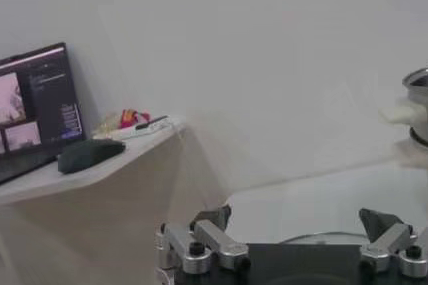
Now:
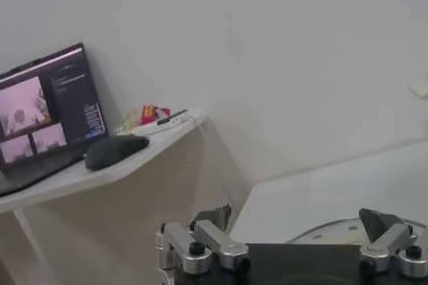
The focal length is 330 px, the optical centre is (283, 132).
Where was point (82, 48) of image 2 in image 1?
[64, 47]
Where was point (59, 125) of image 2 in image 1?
[34, 123]
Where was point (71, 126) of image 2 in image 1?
[46, 125]
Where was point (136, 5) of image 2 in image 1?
[122, 9]
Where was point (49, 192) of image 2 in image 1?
[18, 193]
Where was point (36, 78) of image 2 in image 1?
[13, 74]
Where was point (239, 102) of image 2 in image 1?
[219, 111]
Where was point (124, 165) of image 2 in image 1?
[98, 170]
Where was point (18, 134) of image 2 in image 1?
out of view
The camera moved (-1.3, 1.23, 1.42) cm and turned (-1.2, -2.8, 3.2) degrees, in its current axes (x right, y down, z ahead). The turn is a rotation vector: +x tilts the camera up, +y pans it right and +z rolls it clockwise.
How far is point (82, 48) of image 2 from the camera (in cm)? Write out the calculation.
Match in image 1: (64, 47)
Lens distortion: small
Without the rotation = (64, 47) rotated by (1.2, 2.8, -3.2) degrees = (81, 54)
Parallax in y = 54 - 48 = 6 px, too small to triangulate
Depth ≈ 78.2 cm
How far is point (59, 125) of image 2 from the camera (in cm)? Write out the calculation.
Match in image 1: (34, 123)
Lens distortion: small
Without the rotation = (34, 123) rotated by (1.2, 2.8, -3.2) degrees = (58, 130)
Parallax in y = 130 - 125 = 5 px, too small to triangulate
Depth ≈ 81.7 cm
